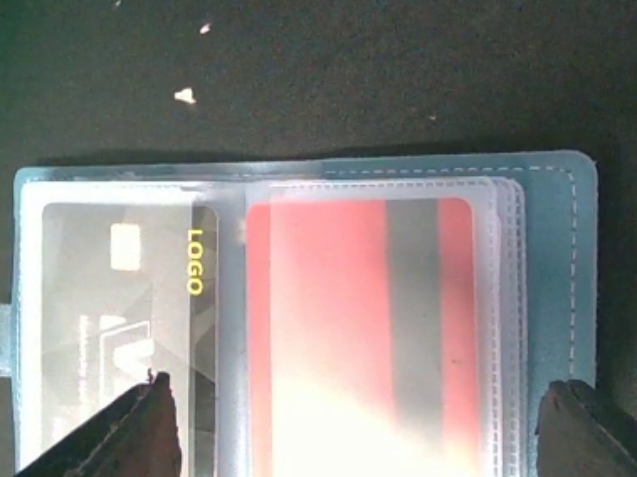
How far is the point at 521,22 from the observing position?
12.9 centimetres

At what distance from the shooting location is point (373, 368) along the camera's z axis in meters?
0.134

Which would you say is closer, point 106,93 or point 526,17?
point 526,17

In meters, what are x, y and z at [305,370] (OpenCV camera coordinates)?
(-0.003, 0.028, 0.142)

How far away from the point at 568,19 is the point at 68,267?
132 mm

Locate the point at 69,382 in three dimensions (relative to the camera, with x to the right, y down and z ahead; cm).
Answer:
(-6.3, 3.6, 17.1)

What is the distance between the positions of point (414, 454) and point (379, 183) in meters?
0.053

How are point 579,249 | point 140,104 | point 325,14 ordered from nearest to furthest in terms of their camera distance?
1. point 579,249
2. point 325,14
3. point 140,104

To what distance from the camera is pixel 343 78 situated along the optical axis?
0.487 ft

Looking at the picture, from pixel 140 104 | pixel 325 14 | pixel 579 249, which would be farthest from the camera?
pixel 140 104

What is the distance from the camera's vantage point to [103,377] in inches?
6.54

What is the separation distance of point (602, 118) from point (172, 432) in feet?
0.311

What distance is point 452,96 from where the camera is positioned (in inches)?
5.39

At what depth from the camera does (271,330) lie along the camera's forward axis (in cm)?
14.5

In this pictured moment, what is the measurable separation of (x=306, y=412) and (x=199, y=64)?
9.0 centimetres

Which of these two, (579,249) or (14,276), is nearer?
(579,249)

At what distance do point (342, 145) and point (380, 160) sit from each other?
0.010 meters

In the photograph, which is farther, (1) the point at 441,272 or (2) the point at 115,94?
(2) the point at 115,94

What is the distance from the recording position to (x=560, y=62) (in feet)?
0.415

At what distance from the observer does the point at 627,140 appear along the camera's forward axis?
0.122 meters

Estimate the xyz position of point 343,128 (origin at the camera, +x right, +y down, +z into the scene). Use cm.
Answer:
(0.6, -2.5, 14.9)

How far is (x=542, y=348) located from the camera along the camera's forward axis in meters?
0.122
